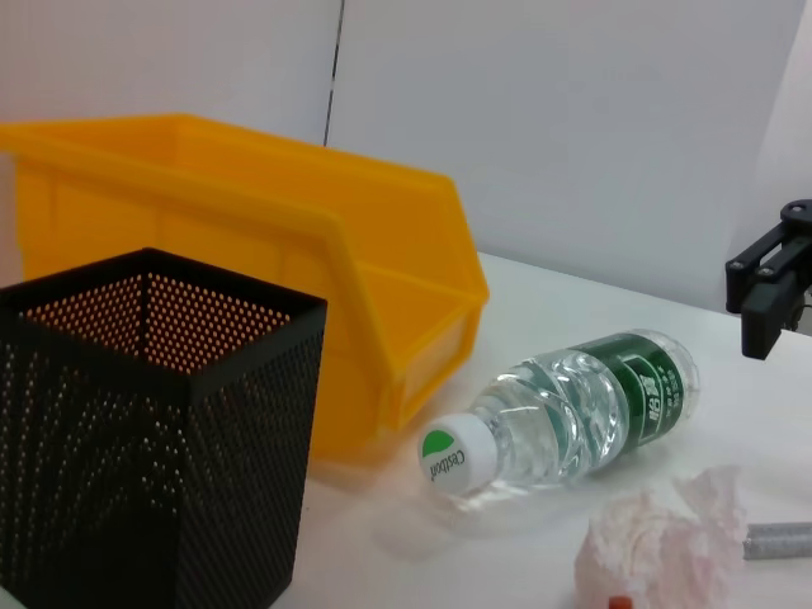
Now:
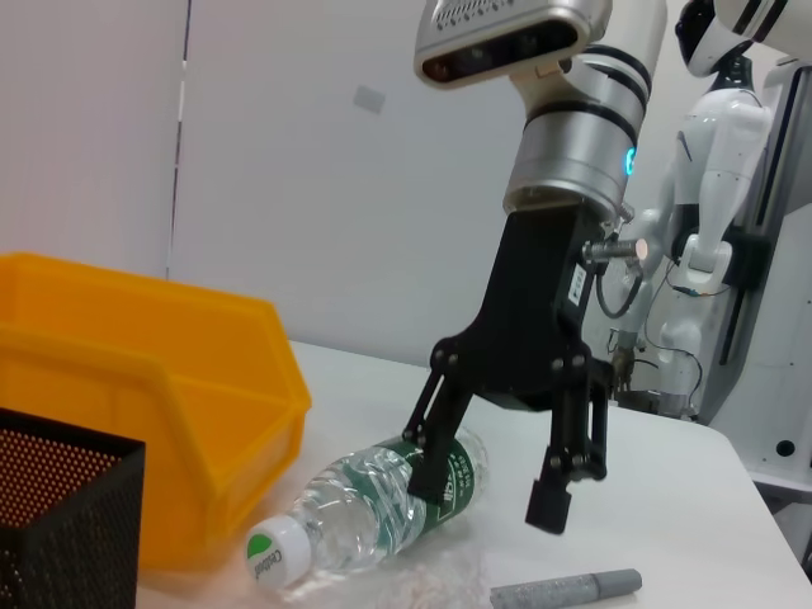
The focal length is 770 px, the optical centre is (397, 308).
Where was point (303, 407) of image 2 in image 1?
[480, 301]
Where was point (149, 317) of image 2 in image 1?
[314, 191]
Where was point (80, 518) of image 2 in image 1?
[253, 375]
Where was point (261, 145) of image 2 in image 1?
[431, 25]
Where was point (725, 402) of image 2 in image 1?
out of view
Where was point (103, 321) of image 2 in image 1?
[266, 194]
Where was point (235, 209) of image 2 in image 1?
[398, 99]
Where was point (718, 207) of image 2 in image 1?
out of view
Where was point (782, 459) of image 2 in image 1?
out of view
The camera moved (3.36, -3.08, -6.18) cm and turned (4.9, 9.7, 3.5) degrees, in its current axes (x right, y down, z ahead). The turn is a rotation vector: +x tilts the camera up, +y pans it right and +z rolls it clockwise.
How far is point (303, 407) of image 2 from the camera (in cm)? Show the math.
Match in image 1: (480, 301)
Lens distortion: small
With the camera's turn undone = (480, 301) rotated by (-4.9, -9.7, -3.5) degrees = (351, 366)
Parallax in x = 351 − 303 = 48 px
Pixels from centre = 351 − 397 = -46 px
Depth = (focal length × move right − pixels from centre × move ahead) ÷ parallax = (770 × 3.36 − (-46) × (-6.18)) ÷ 48 = (2587.2 − 284.28) ÷ 48 = 2302.92 ÷ 48 = 48.0 cm
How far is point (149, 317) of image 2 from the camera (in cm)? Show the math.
Match in image 1: (314, 191)
Lens distortion: small
With the camera's turn undone = (314, 191) rotated by (-4.9, -9.7, -3.5) degrees = (175, 264)
Parallax in y = 264 − 317 = -53 px
Pixels from centre = 264 − 308 = -44 px
Depth = (focal length × move down − pixels from centre × move ahead) ÷ parallax = (770 × (-3.08) − (-44) × (-6.18)) ÷ (-53) = (-2371.6 − 271.92) ÷ (-53) = -2643.52 ÷ (-53) = 49.9 cm
